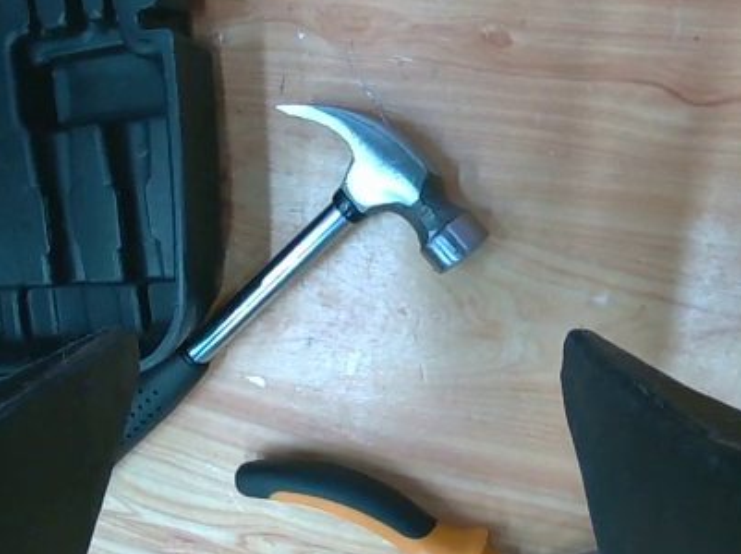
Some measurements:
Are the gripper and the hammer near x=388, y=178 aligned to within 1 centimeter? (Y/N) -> N.
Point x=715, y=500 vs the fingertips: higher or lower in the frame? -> Point x=715, y=500 is lower in the frame.
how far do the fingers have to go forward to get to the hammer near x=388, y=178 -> That'd be 76 millimeters.
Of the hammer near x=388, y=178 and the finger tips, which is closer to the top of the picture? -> The hammer near x=388, y=178 is nearer the top of the picture than the finger tips.
